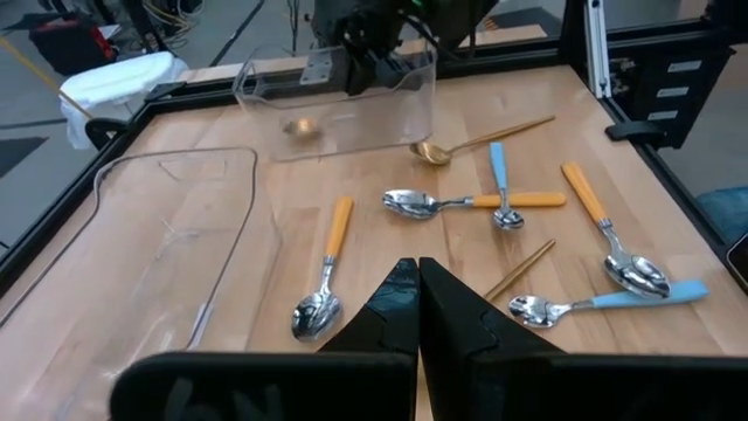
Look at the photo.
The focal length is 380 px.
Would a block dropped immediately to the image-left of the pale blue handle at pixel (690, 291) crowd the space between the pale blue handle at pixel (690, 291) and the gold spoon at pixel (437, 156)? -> yes
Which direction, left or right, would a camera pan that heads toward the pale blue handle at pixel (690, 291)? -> right
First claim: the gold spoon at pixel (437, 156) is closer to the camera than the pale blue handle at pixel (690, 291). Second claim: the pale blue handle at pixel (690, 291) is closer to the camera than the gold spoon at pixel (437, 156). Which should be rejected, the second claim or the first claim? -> the first claim
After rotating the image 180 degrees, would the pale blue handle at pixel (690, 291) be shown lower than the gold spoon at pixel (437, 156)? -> no
